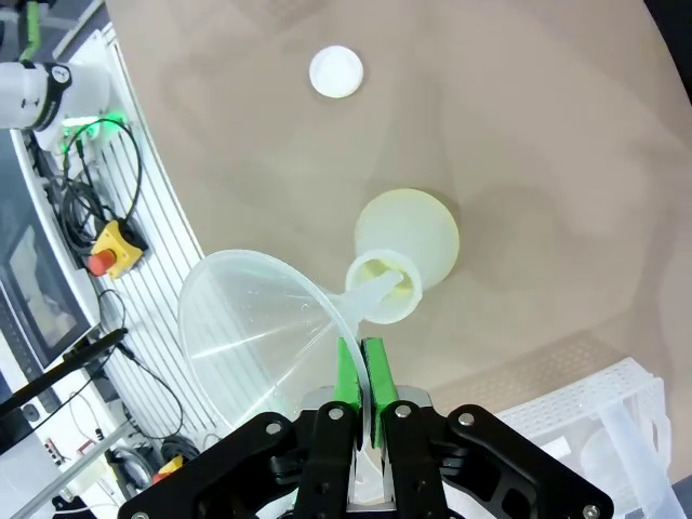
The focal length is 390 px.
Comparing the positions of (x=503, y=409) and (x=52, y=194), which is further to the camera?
(x=52, y=194)

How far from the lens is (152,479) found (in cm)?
74.5

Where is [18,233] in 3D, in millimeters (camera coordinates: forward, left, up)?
(680, 767, 70)

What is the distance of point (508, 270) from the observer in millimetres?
377

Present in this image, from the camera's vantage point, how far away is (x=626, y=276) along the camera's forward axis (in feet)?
1.129

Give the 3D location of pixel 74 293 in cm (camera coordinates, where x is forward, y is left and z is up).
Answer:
(66.4, 56.1, -6.2)

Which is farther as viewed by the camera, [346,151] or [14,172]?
[14,172]

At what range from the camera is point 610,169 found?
32.3 cm

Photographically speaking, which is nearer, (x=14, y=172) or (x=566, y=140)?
(x=566, y=140)

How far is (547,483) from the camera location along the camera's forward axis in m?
0.072

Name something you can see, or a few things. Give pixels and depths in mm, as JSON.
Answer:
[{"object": "tray", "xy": [584, 406], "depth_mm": 334}]

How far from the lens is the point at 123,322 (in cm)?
71.7

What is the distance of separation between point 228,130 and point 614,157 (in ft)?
1.360

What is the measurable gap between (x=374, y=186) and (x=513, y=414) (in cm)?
29.8

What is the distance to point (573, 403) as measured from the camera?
350mm

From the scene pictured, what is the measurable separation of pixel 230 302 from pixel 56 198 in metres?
0.780

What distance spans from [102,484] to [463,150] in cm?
126.1

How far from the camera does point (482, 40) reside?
12.71 inches
